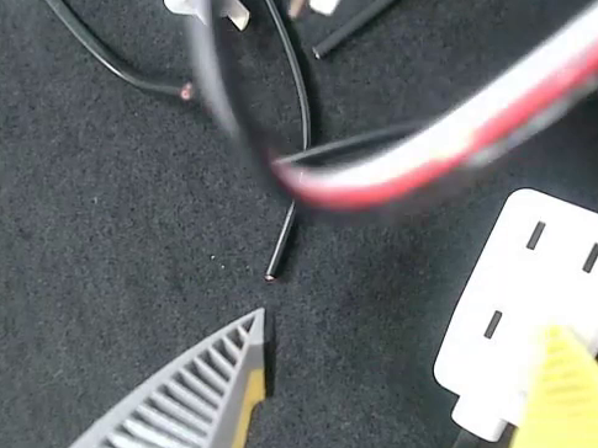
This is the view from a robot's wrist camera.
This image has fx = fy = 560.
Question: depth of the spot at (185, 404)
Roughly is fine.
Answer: 0.10 m.

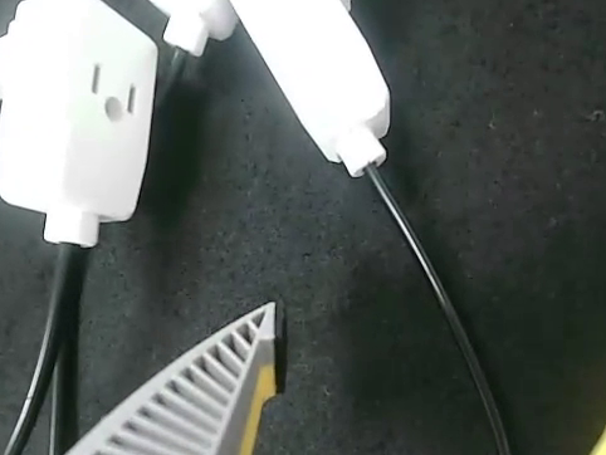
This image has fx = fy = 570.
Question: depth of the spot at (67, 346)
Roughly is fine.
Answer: 0.16 m.

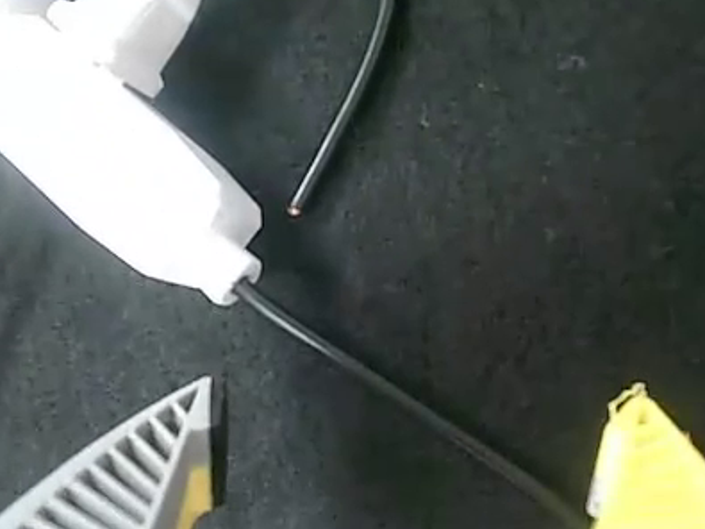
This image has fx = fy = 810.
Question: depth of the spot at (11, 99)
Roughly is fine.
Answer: 0.13 m.

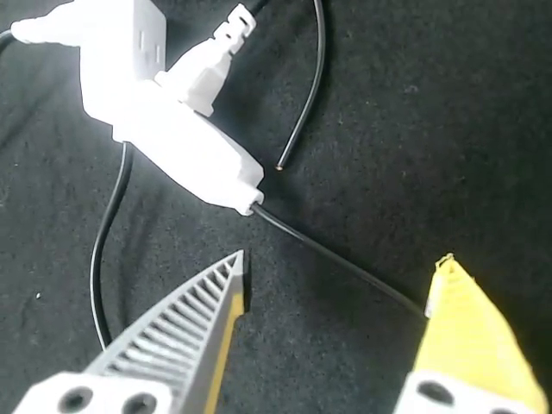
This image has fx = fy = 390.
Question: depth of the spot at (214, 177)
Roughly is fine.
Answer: 0.13 m.

